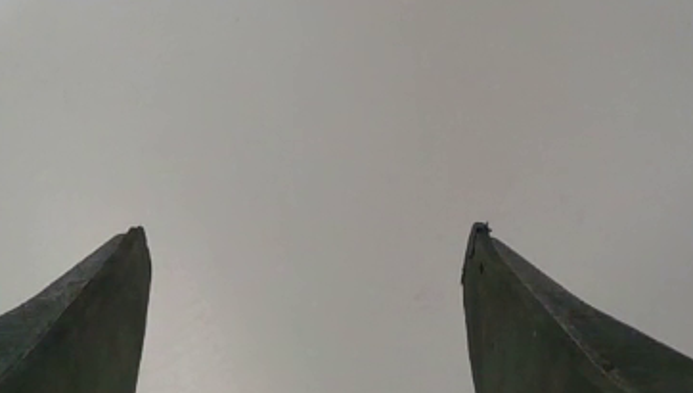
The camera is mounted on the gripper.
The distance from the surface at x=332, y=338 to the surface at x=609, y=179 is 137 millimetres.
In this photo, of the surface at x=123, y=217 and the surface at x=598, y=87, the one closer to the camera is the surface at x=598, y=87.
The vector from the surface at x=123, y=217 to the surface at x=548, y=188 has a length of 208 millimetres.
